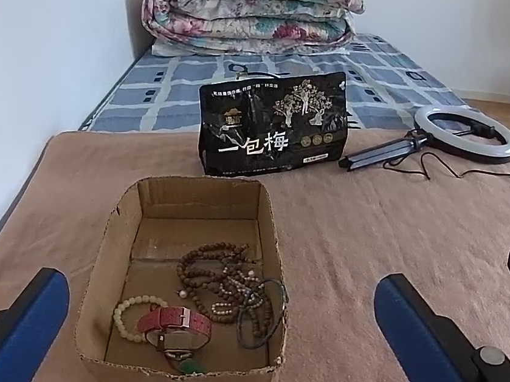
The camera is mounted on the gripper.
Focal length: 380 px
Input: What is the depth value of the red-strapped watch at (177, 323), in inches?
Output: 11.3 inches.
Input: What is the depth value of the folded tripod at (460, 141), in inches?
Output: 24.0 inches.
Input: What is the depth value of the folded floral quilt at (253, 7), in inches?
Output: 45.3 inches.
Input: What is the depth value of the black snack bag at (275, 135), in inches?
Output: 22.3 inches.
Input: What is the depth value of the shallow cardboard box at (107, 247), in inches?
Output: 14.9 inches.
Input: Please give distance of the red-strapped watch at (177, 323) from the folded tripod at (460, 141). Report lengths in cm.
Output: 61.9 centimeters.
